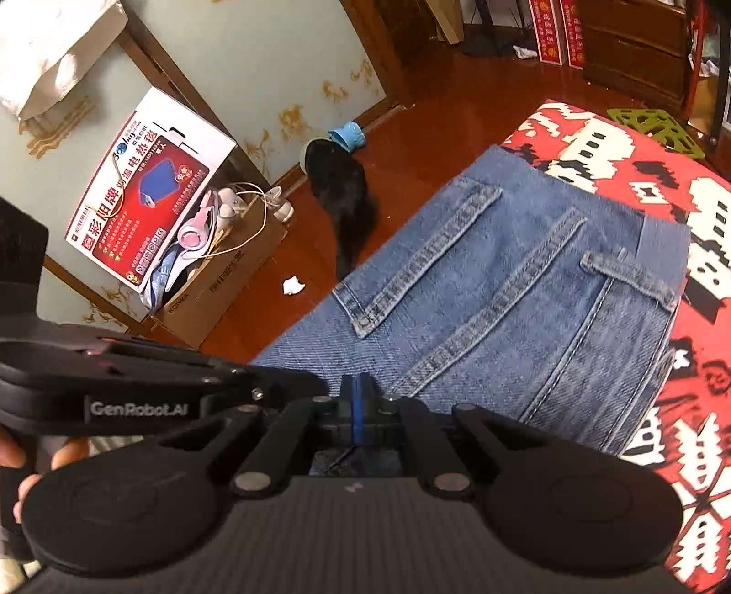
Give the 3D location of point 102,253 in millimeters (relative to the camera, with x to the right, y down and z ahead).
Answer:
(-766, -143, 830)

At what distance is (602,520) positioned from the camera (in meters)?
0.03

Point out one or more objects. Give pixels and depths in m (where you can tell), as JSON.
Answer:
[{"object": "green mat", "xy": [658, 126]}, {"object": "jeans", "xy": [526, 293], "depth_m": 0.151}, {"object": "printed carton", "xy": [142, 192], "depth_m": 0.814}]

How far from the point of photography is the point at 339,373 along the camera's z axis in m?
0.17

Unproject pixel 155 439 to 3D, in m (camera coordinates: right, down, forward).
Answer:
(-0.045, 0.032, 0.063)

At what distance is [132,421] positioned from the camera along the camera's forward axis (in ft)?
0.28

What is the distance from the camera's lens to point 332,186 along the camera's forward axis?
83.0 cm

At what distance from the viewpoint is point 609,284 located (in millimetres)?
129

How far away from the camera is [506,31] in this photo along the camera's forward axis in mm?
1350

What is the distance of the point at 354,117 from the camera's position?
1.29 meters

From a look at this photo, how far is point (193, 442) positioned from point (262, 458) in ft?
0.07

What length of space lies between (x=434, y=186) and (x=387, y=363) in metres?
0.94

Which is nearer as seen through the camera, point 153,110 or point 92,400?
point 92,400

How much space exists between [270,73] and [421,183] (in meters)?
0.68

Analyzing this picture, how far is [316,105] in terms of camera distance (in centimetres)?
116.4

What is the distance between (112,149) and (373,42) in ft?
3.43

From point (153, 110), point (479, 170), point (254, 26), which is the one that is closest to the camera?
point (479, 170)

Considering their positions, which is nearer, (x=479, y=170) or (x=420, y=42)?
(x=479, y=170)
